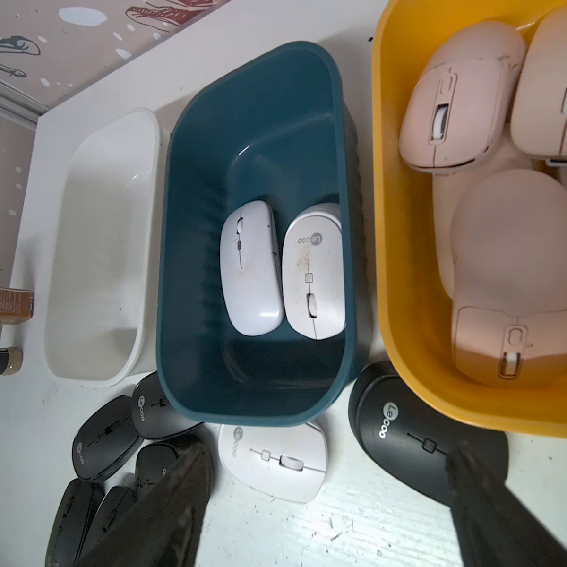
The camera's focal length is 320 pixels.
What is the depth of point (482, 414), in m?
0.14
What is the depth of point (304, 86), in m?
0.25
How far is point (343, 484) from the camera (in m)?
0.23
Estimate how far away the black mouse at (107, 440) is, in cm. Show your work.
True size: about 6.0 cm
Edges: (87, 419), (126, 461)
Size in the image = sqrt((126 - 87)^2 + (461 - 419)^2) = 57 px
Depth = focal length * true size / size in the image = 320 * 6.0 / 57 = 33.7 cm
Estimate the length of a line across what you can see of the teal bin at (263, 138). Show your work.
True size: about 24.3 cm
Edges: (264, 55), (264, 425)
Size in the image = 425 - 55 = 370 px
